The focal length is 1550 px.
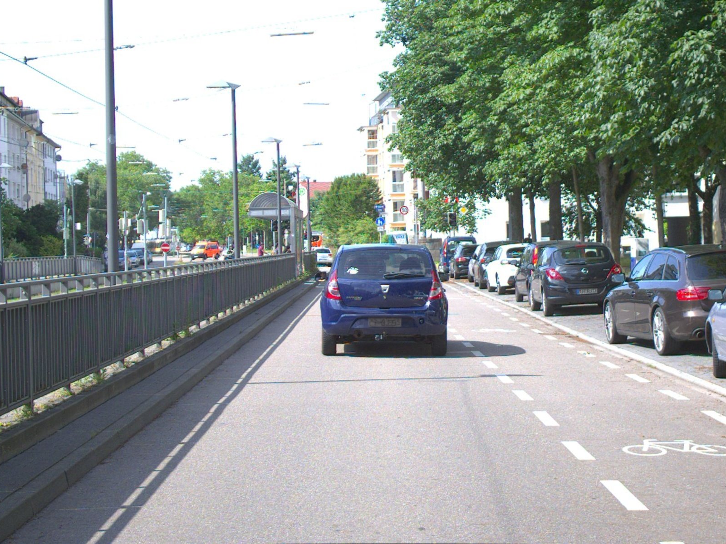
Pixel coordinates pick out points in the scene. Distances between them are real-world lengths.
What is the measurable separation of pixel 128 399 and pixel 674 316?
29.2ft

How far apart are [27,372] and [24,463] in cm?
129

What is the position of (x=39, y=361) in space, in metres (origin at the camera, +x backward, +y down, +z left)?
(-11.25, 0.64, 2.33)

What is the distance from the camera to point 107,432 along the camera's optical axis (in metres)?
11.5

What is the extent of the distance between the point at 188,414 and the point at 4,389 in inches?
144

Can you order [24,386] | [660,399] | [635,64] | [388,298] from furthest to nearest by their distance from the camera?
[635,64] → [388,298] → [660,399] → [24,386]

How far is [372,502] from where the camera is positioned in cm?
907

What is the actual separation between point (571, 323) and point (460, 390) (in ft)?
44.6

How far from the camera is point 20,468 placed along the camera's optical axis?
9605mm

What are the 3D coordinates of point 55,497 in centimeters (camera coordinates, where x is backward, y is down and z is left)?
(-879, 126, 173)

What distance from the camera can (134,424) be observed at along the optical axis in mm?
12106

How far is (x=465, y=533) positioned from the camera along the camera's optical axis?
8124 mm

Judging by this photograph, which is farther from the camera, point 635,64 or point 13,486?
point 635,64

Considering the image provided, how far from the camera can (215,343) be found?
21.6 meters

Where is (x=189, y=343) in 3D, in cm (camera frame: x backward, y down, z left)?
(-1942, 88, 216)

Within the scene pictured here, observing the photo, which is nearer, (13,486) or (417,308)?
(13,486)

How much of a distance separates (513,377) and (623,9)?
1306cm

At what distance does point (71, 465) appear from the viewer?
385 inches

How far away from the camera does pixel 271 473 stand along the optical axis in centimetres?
1021

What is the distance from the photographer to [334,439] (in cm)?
1212

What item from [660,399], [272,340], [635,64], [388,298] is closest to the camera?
[660,399]

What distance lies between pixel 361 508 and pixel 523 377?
8772 millimetres

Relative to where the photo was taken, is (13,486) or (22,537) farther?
(13,486)
